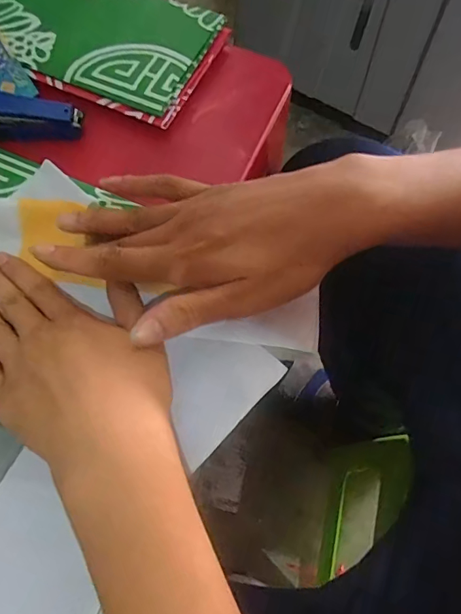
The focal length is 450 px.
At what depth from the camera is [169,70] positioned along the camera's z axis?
372mm

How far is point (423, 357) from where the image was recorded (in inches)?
26.45

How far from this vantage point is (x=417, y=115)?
3.664 feet

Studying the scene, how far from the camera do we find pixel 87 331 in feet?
0.828

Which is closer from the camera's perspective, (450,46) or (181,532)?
(181,532)

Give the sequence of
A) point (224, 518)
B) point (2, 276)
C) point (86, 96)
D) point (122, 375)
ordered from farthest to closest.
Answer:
1. point (224, 518)
2. point (86, 96)
3. point (2, 276)
4. point (122, 375)

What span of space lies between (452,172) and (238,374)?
17.5 cm

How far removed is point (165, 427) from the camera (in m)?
0.219

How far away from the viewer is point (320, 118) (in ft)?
3.586

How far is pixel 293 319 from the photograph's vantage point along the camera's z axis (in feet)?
0.956

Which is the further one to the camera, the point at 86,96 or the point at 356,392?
the point at 356,392

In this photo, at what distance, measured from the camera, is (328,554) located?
0.694m

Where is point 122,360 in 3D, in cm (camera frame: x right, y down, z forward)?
(-5.7, 2.9, 23.6)

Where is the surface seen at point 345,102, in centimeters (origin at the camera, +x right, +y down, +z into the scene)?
(27.3, -48.8, 110.5)

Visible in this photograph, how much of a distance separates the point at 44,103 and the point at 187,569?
0.342 metres

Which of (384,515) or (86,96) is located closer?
(86,96)

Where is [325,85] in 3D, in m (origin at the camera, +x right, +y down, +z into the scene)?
(0.218, -0.511, 1.063)

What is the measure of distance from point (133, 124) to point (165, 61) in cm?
5.6

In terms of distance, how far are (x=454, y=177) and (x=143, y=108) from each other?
23.6 centimetres

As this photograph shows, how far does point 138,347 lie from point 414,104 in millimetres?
1087

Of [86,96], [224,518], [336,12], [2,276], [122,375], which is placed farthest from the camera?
[336,12]

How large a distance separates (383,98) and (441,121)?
0.165 meters

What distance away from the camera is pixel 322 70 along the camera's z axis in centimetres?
103.1
